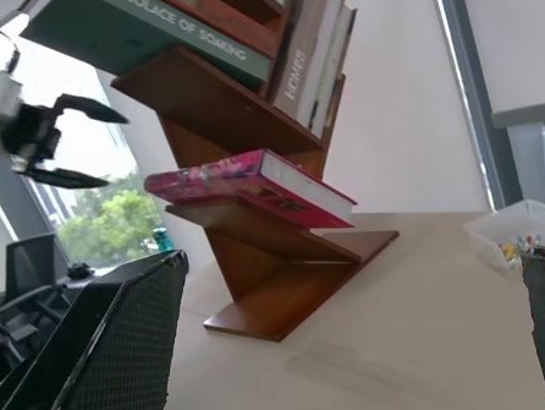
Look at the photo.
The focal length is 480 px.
Query: Work out how far the point at 535,185 is from the camera's viewpoint. Round it. Say it as you would aloud.
Result: eighty-eight centimetres
Query: Which object, the point at 306,47 or the point at 175,36, has more distance to the camera?
Result: the point at 306,47
Query: Determine whether the point at 4,98 or the point at 296,107 is closer to the camera.
Result: the point at 4,98
Query: How far from the camera would you say the point at 284,69 is? Round it. Say it as you would aloud.
Result: sixty centimetres
